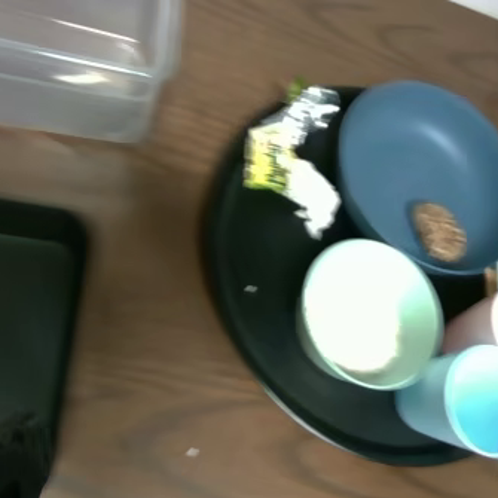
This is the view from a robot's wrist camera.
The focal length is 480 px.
Q1. Relative to where the hand is now, is the round black tray at (256, 342) left or right?
A1. left

Q2. Determine the axial distance between the fingertips and the round black tray at (256, 342). No need to be exact.
A2. 24 cm

